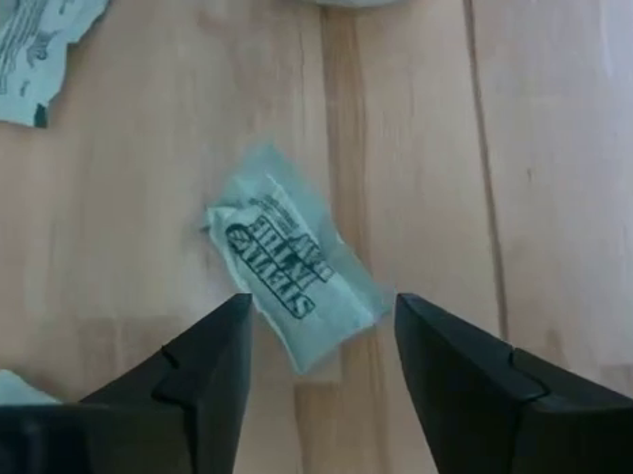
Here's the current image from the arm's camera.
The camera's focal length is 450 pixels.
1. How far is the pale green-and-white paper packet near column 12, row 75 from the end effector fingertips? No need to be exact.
4 in
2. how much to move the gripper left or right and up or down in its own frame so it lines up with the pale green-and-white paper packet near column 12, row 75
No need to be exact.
4 in to the left and 2 in up
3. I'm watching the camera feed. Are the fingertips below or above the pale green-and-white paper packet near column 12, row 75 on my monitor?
Below
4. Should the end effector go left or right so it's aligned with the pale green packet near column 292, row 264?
Left
